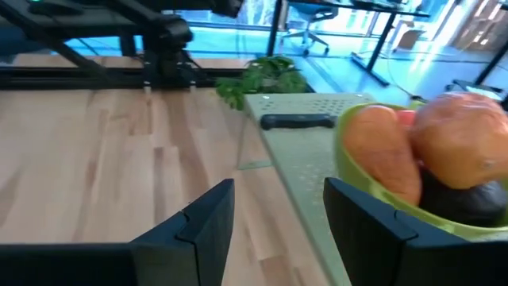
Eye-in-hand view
Query: Is the black-handled knife positioned less than 15 centimetres from the arm's fingertips? Answer yes or no.
Result: No
Query: Depth of the green bowl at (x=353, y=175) from the viewer? Reply in plain English.
Result: Looks like 19 centimetres.
Query: How far does the green bowl sit to either side of the jaws? Reply in plain English.
Result: From here, 6 centimetres right.
